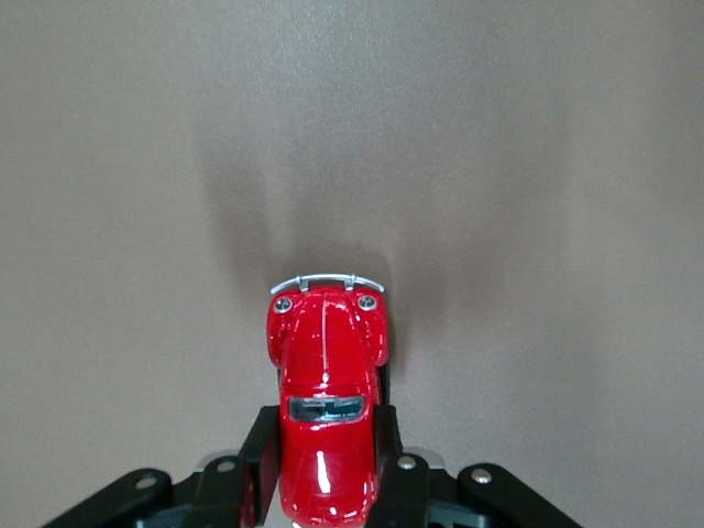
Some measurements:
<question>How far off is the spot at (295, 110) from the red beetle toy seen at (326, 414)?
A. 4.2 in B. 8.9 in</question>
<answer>A.</answer>
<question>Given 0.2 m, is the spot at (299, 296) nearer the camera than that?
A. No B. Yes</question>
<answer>B.</answer>
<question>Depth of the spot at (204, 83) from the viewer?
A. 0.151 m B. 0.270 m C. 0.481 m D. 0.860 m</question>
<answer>A.</answer>
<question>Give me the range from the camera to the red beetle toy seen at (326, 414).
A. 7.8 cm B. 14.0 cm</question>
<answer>B.</answer>
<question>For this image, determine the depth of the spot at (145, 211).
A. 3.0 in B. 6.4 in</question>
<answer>B.</answer>
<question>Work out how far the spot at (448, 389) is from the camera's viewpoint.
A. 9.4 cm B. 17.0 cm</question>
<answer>B.</answer>
